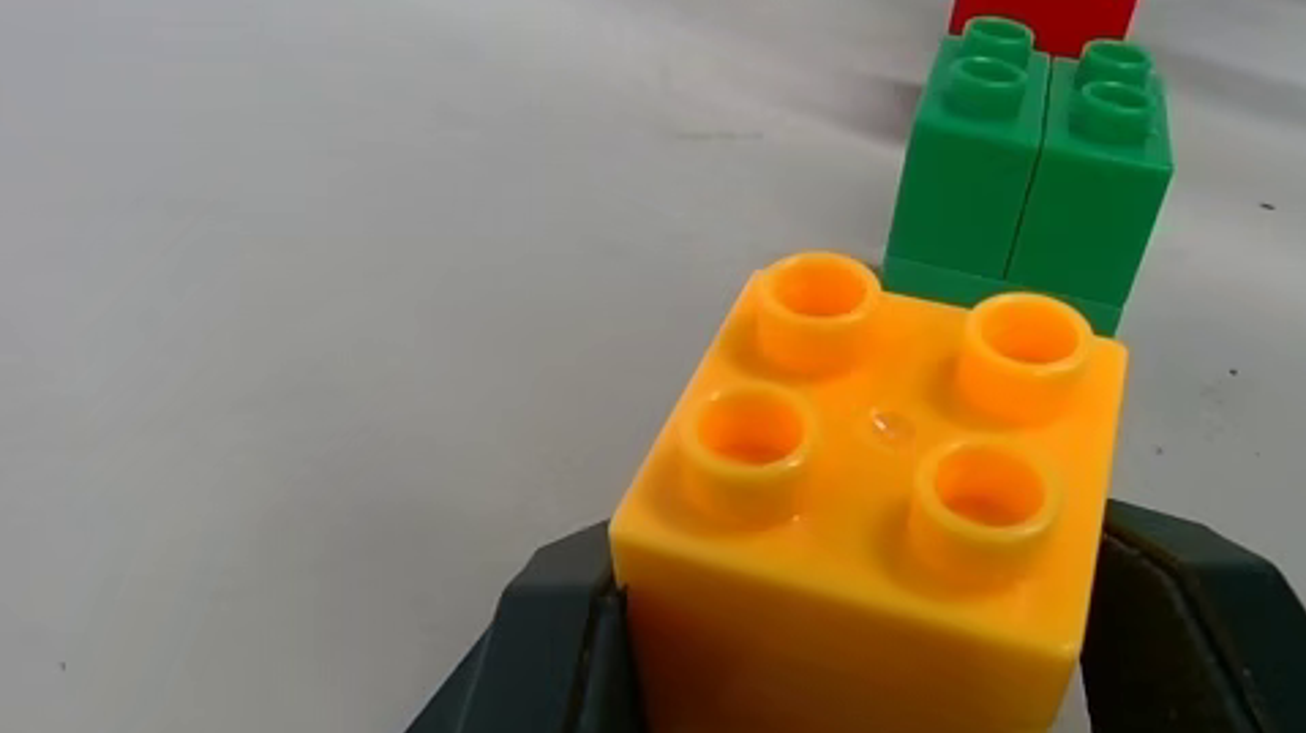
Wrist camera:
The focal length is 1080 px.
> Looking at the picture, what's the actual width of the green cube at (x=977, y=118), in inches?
0.6 inches.
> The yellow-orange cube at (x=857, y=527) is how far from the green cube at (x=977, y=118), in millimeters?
86 millimeters.
